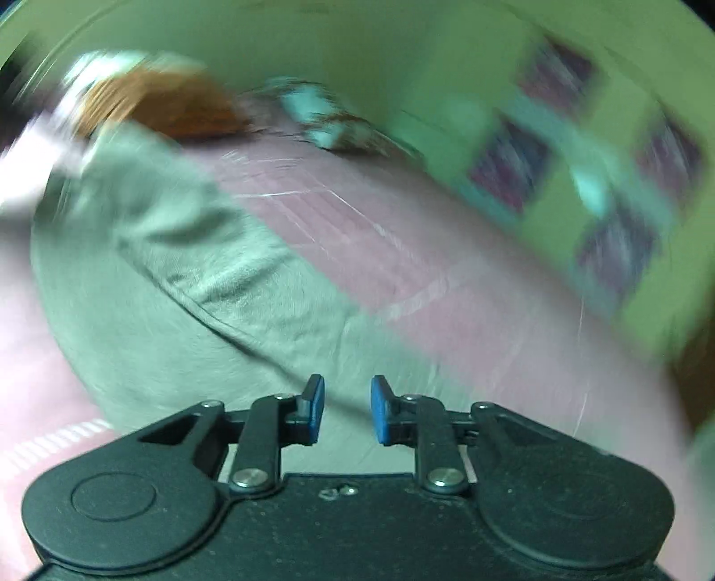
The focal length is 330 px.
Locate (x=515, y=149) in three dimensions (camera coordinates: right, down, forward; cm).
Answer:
(89.0, -82.0, 149.9)

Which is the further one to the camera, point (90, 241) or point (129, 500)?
point (90, 241)

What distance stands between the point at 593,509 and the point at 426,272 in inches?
19.59

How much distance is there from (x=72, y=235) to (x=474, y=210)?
3.677 feet

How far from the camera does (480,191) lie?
1691 millimetres

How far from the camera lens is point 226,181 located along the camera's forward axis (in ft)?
1.702

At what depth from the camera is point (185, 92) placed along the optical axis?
21.43 inches

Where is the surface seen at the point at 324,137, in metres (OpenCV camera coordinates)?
(-0.075, -0.494, 0.913)

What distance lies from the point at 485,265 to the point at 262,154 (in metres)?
0.547

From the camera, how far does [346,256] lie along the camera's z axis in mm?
464

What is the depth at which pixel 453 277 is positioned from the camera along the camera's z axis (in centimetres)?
55.3

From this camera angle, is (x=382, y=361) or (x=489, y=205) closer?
(x=382, y=361)

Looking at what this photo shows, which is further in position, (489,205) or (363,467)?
(489,205)

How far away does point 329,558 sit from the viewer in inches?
1.48

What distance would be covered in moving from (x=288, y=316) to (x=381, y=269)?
0.656ft

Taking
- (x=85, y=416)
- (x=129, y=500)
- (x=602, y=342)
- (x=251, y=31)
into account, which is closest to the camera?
(x=129, y=500)

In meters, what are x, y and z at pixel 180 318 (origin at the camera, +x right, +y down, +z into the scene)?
(-0.142, 0.013, 0.256)

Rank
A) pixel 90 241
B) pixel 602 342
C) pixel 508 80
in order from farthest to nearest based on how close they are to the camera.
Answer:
1. pixel 508 80
2. pixel 602 342
3. pixel 90 241

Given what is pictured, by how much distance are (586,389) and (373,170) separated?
2.564ft

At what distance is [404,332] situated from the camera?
0.380 metres

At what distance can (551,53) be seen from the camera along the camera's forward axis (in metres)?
1.165

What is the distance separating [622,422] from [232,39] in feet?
4.957

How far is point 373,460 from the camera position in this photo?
22.7 centimetres
